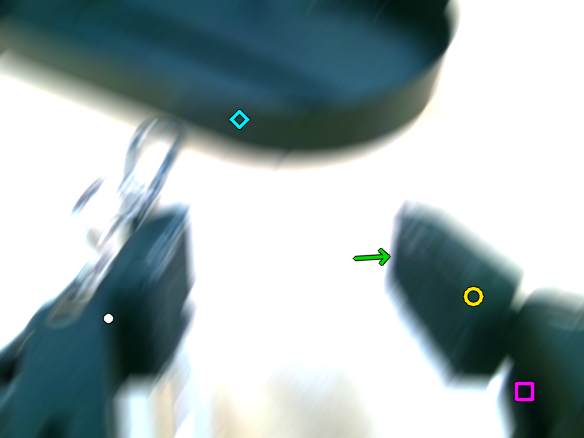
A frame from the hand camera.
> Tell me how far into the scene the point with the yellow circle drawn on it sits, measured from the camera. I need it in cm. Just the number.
7.1
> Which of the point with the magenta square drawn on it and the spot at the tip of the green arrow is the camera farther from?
spot at the tip of the green arrow
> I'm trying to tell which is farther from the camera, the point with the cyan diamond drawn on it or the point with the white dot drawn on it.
point with the cyan diamond drawn on it
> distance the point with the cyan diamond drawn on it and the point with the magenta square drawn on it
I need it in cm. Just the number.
13.1
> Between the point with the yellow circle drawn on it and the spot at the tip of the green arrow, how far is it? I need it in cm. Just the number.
7.8
